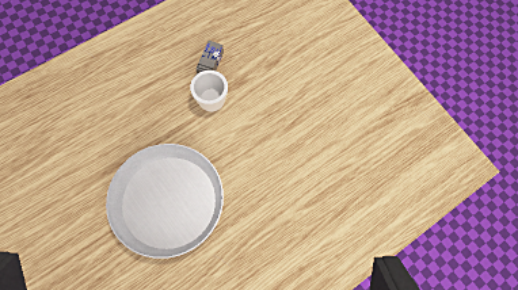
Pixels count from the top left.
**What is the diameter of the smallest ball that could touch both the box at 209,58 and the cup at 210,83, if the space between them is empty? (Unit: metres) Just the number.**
0.007

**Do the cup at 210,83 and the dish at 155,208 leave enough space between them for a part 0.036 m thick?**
yes

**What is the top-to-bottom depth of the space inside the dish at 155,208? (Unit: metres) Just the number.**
0.025

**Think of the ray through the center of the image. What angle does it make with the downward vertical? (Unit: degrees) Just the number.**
18

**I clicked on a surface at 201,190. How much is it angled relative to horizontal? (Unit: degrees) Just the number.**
0

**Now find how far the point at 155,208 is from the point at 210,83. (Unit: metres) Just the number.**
0.191

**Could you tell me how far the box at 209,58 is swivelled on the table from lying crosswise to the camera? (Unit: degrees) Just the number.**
71

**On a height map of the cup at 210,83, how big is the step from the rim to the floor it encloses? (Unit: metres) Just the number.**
0.037

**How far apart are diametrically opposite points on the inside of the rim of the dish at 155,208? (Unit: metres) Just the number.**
0.142

